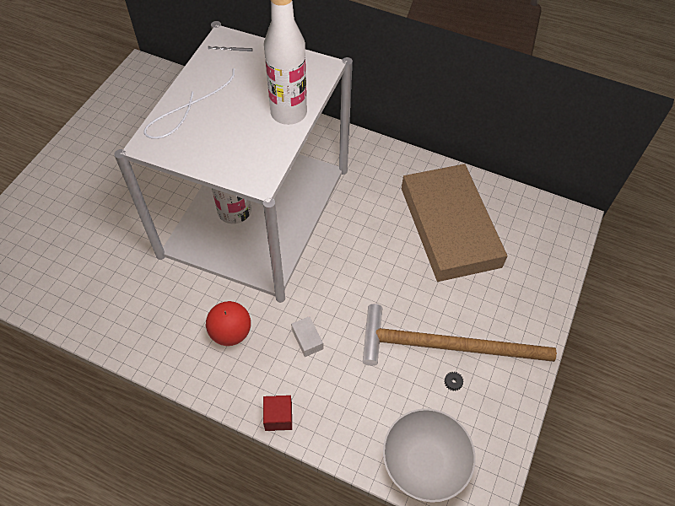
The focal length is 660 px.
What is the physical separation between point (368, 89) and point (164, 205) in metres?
0.491

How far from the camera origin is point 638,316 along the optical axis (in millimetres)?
2162

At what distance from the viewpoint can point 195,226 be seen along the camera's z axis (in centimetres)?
129.7

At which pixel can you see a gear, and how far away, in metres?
(455, 378), 1.139 metres

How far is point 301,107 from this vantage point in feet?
3.405

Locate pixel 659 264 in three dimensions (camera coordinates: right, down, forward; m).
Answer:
(1.116, 0.039, 2.271)

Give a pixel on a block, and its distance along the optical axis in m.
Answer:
[307, 336], 1.156 m

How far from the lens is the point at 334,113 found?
4.932 ft

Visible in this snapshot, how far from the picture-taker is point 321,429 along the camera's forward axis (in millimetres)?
1096

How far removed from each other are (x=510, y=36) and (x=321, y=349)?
4.906 ft

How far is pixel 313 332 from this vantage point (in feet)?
3.807

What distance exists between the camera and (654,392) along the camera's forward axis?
202.3 cm

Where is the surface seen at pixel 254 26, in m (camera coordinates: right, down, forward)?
(-0.177, -0.482, 1.394)

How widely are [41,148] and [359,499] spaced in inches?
68.87

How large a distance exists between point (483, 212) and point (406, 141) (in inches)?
11.39

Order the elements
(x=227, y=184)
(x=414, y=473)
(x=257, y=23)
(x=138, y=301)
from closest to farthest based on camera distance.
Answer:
(x=227, y=184), (x=414, y=473), (x=138, y=301), (x=257, y=23)

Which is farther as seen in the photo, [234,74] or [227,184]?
[234,74]

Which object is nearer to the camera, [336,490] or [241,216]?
[241,216]

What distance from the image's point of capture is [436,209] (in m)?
1.286
